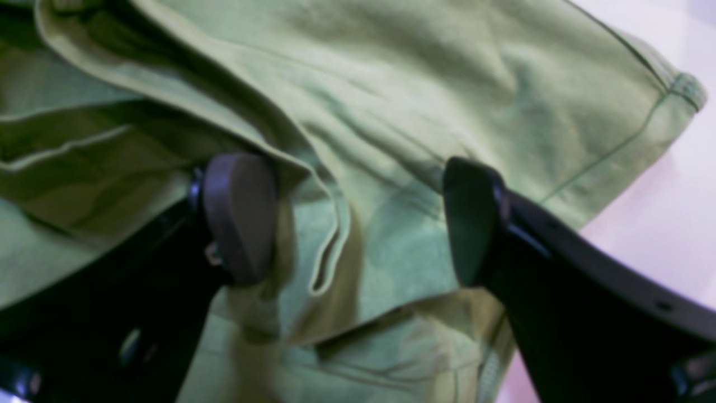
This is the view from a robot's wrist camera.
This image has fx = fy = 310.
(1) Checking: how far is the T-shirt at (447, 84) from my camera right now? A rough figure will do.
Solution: 10 centimeters or so.
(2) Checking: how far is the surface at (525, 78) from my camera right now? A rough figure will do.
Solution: 11 centimeters or so.
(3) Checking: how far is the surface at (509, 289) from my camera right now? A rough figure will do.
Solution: 7 centimeters or so.
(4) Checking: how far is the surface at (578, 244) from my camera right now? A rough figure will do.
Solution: 6 centimeters or so.
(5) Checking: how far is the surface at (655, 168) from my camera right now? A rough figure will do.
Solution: 16 centimeters or so.
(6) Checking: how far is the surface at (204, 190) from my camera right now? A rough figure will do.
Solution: 7 centimeters or so.
